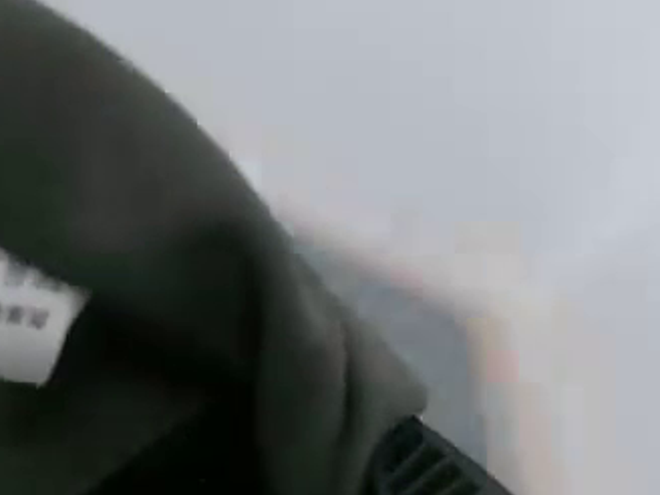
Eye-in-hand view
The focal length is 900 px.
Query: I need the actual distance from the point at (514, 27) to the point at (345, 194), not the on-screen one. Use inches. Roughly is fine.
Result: 7 inches
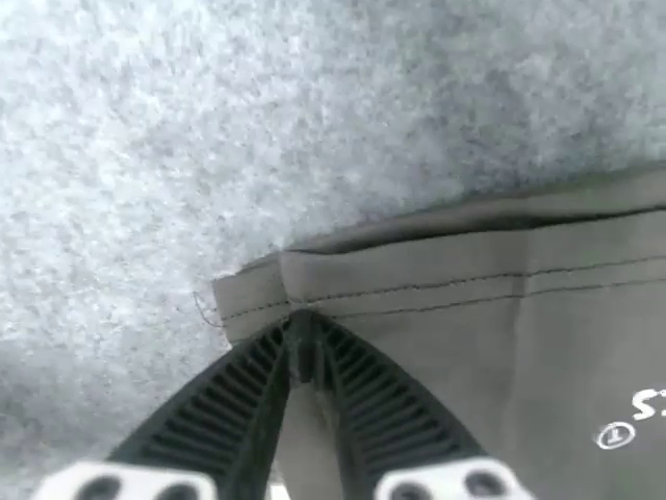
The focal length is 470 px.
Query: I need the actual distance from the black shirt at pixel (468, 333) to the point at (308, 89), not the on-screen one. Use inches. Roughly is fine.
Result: 3 inches
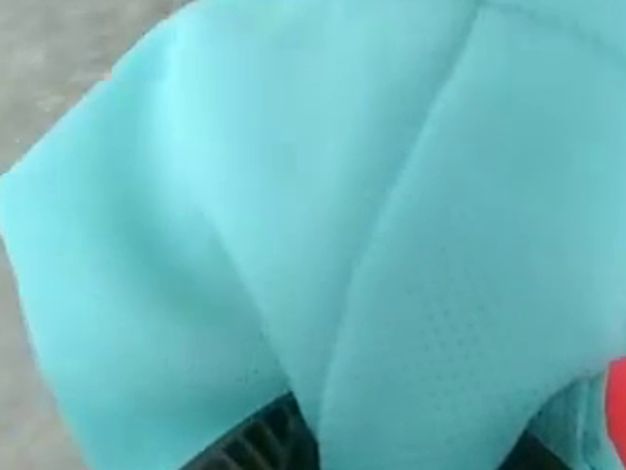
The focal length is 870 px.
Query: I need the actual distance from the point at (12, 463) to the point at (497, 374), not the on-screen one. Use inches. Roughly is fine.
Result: 8 inches
